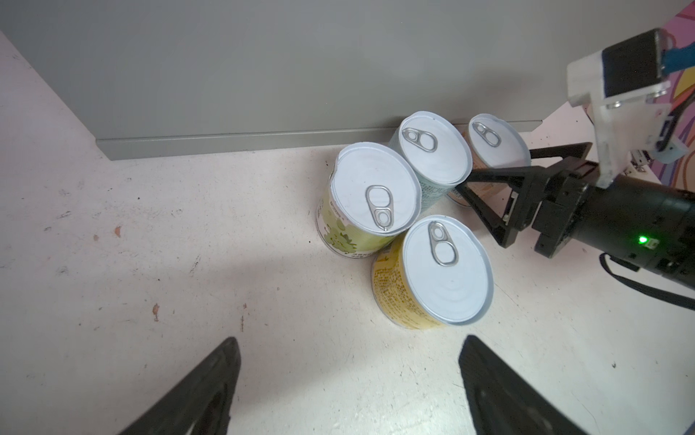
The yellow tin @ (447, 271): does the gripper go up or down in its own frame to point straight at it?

In the end effector's frame, the vertical direction toward the yellow tin @ (447, 271) is down.

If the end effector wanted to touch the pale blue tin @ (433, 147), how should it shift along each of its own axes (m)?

0.078 metres right, 0.039 metres up and 0.159 metres forward from the fingertips.

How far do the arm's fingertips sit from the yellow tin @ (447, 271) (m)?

Approximately 0.108 metres.

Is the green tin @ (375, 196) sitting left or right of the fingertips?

I'm going with right.

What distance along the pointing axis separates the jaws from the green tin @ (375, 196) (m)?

Around 0.106 metres forward.

